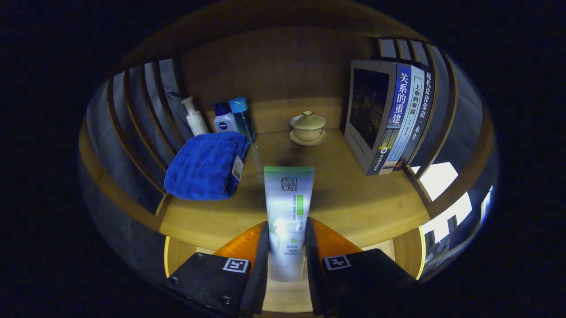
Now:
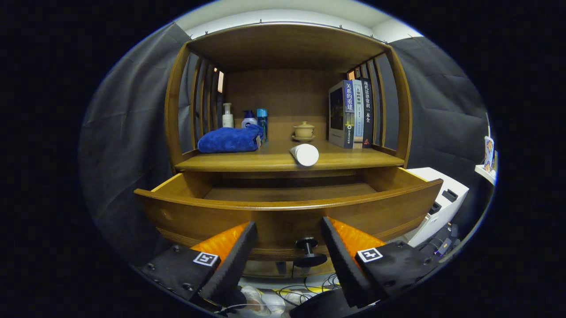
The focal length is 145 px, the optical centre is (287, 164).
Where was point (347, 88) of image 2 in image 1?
[401, 82]
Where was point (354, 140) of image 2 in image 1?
[384, 166]
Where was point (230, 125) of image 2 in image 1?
[200, 130]
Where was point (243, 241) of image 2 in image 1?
on the gripper
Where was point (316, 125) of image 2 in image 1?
[325, 112]
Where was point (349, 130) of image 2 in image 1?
[381, 154]
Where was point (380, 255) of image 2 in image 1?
on the gripper
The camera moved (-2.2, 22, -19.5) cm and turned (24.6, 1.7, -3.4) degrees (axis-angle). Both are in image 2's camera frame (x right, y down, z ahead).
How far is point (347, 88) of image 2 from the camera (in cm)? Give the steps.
Same point in image 1: (401, 82)
Lens distortion: too large to triangulate
Estimated depth ~ 38.2 cm
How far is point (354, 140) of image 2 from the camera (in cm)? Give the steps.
Same point in image 1: (384, 166)
Lens distortion: too large to triangulate
Estimated depth ~ 44.0 cm
